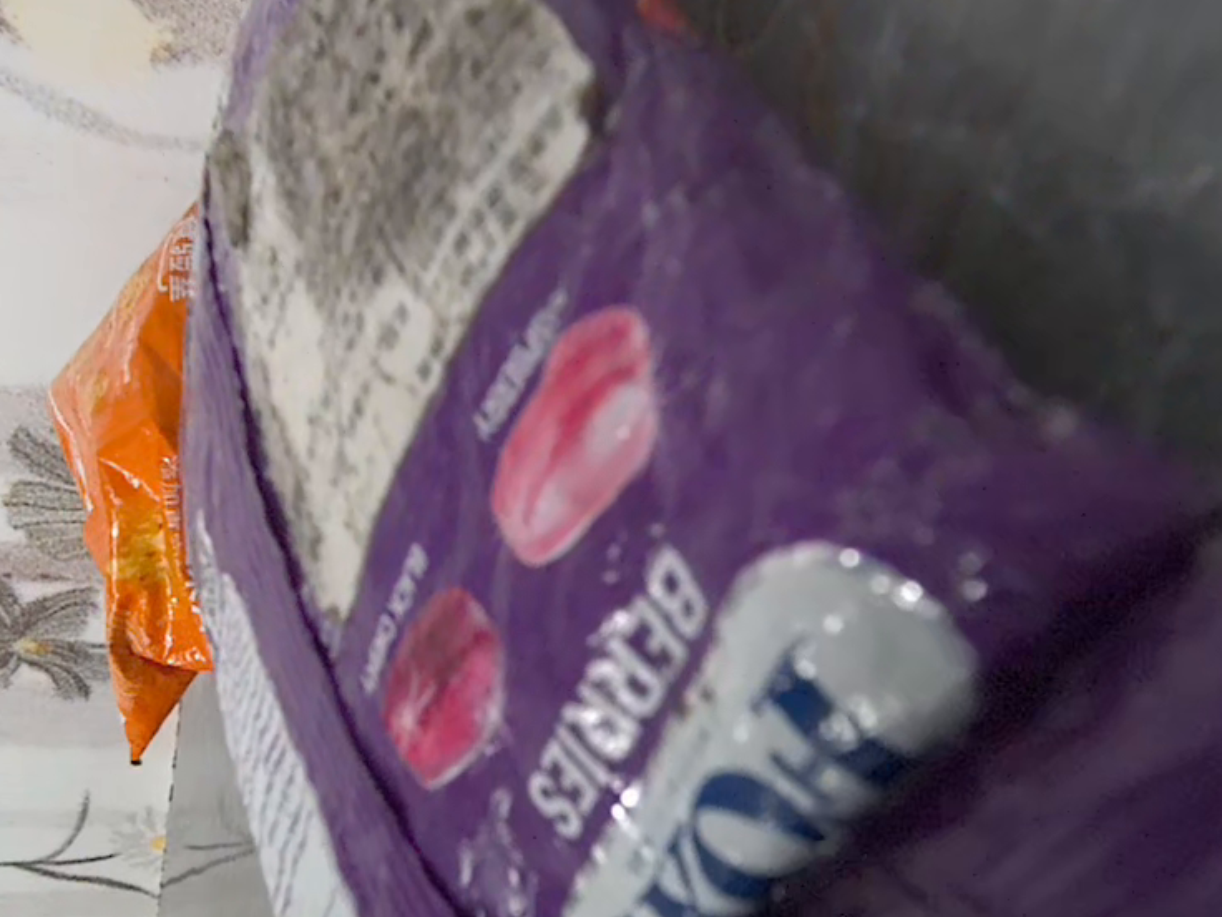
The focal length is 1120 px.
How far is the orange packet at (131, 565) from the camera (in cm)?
34.2
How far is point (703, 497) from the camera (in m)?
0.062
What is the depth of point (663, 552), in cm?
6.5
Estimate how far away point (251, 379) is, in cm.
11.8
